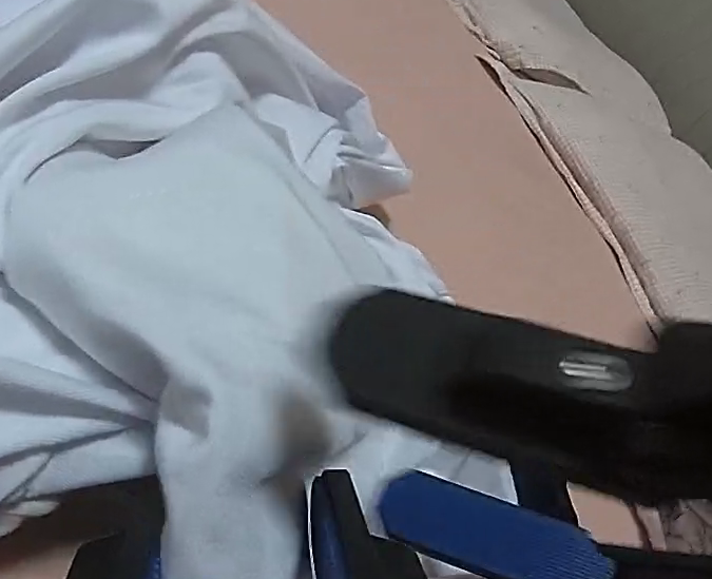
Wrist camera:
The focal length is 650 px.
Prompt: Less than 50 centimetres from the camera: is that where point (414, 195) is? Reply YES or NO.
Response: YES.

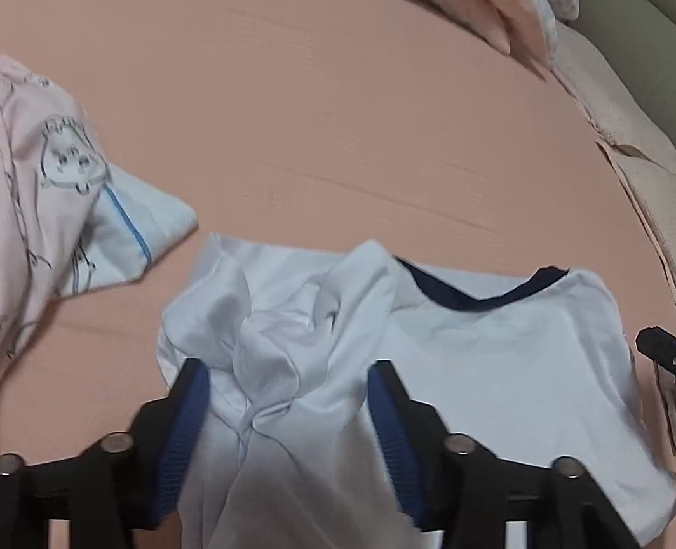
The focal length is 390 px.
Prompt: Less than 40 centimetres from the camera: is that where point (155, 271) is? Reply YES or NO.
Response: YES.

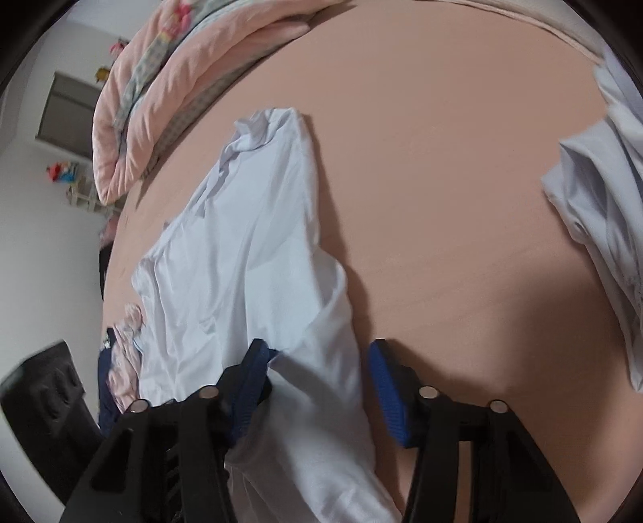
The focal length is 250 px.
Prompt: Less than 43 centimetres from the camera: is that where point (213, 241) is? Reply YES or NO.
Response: YES.

